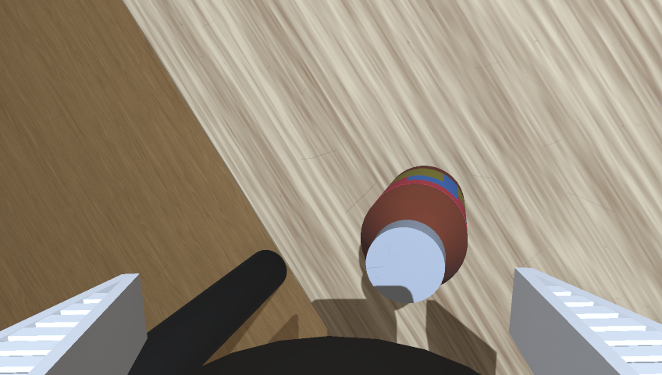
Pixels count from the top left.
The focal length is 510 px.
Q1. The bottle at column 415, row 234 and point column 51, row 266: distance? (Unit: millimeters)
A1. Roughly 1296 mm

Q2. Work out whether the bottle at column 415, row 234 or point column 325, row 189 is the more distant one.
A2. Point column 325, row 189

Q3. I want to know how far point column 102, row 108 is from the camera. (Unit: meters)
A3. Roughly 1.15 m

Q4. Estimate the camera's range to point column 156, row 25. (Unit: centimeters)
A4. Roughly 34 cm

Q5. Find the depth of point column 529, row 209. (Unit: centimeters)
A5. Roughly 30 cm

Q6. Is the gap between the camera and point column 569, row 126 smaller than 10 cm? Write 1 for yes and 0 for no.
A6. 0

